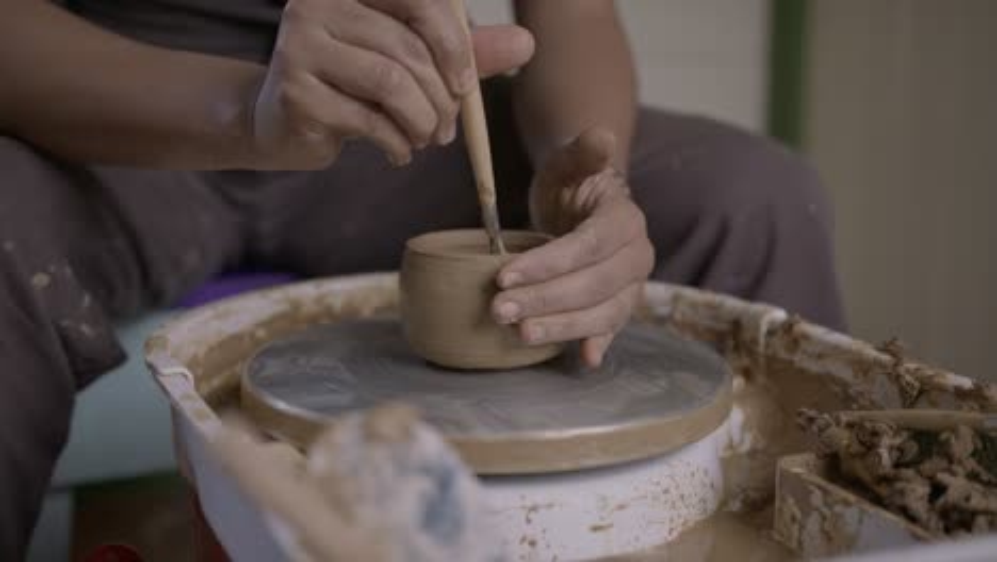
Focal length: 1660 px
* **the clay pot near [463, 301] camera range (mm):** 894
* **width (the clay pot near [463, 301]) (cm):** 9
